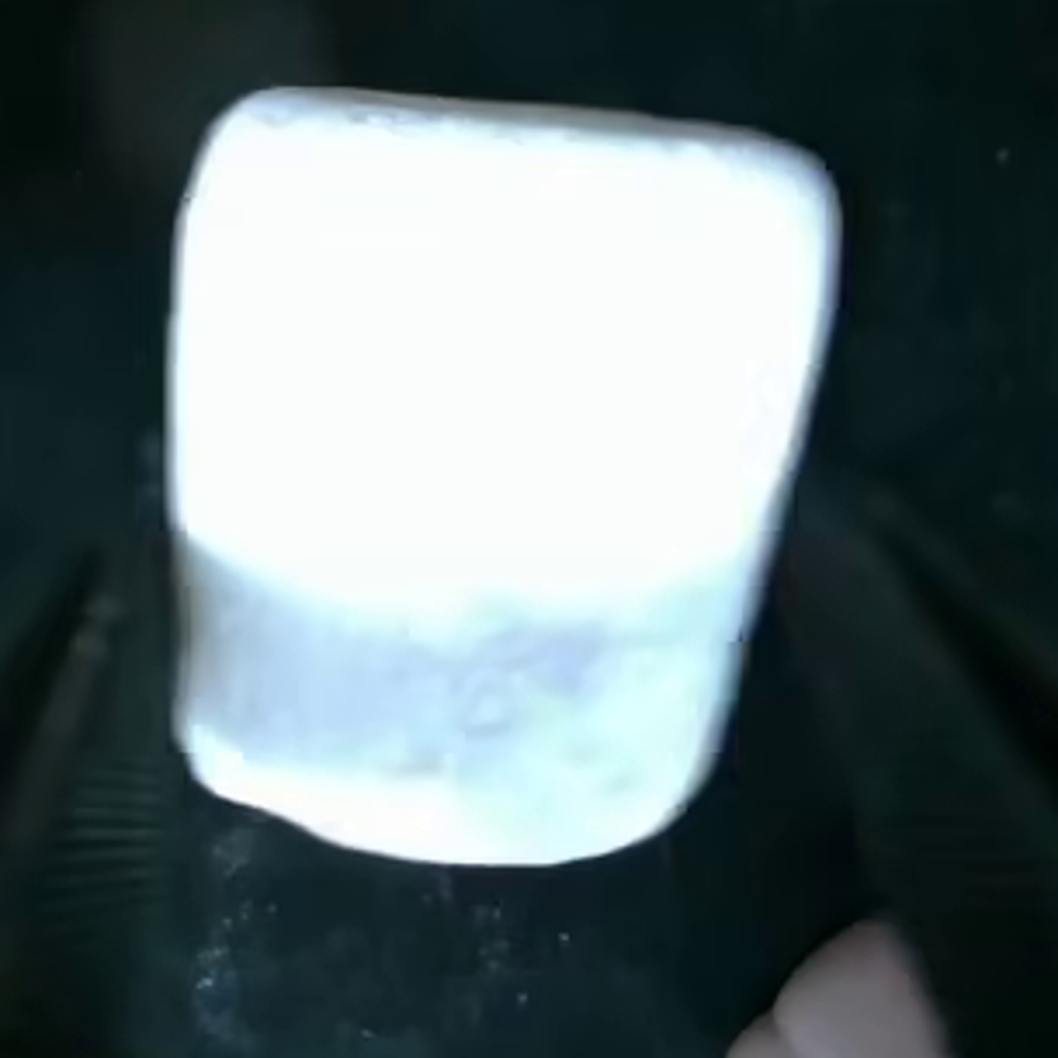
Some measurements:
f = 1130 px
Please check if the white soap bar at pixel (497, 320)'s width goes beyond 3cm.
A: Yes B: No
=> A
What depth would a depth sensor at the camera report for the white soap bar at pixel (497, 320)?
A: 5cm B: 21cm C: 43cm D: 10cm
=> D
